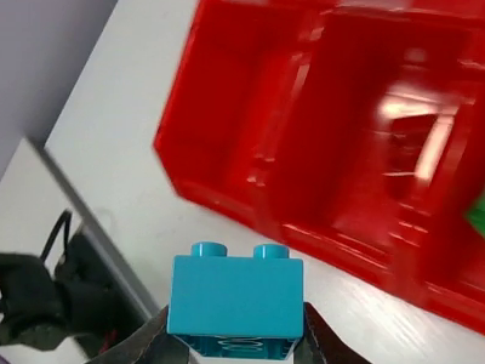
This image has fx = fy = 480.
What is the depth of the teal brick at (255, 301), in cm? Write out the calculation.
Real span ≈ 3.2 cm
Opposite edges: (170, 298), (303, 303)
Apparent span = sqrt((303 - 170)^2 + (303 - 298)^2) = 133 px
Distance from the camera = focal length * real span / apparent span = 480 * 3.2 / 133 = 11.5 cm
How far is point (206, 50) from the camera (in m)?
0.41
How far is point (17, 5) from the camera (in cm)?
56.2
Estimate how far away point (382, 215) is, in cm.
37.1
